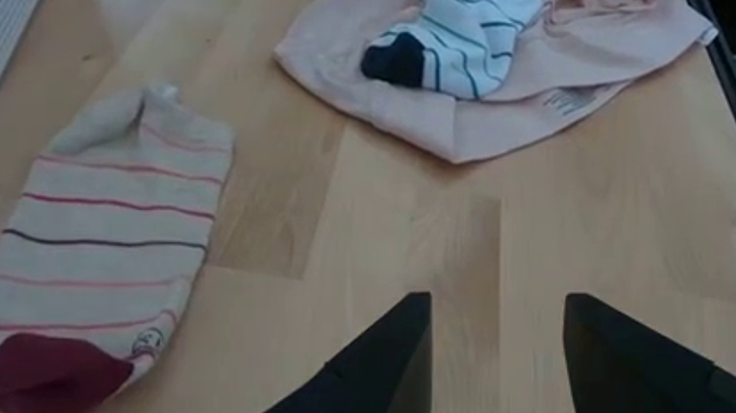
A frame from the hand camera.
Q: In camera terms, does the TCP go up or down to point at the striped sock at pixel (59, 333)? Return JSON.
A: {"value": "down"}
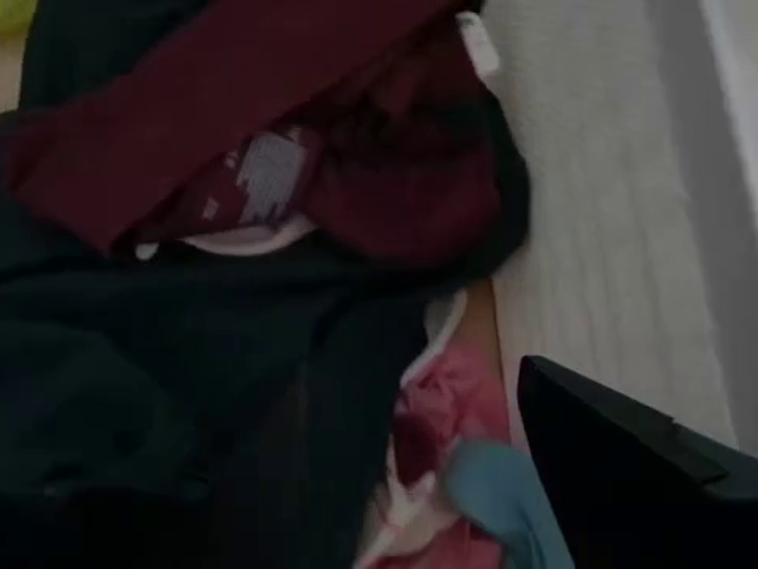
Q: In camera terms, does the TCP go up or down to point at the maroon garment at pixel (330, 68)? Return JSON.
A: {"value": "up"}
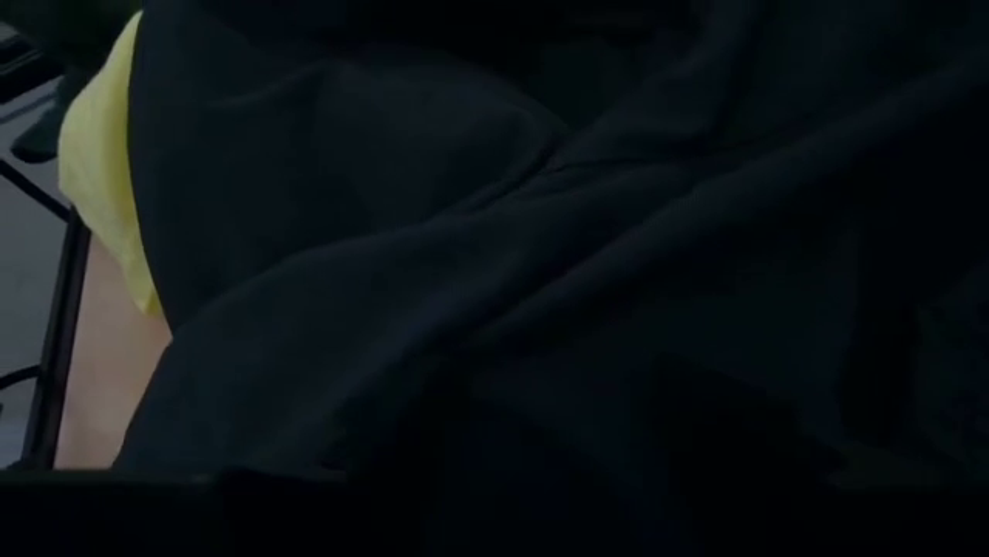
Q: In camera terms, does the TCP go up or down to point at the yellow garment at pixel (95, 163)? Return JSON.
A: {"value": "up"}
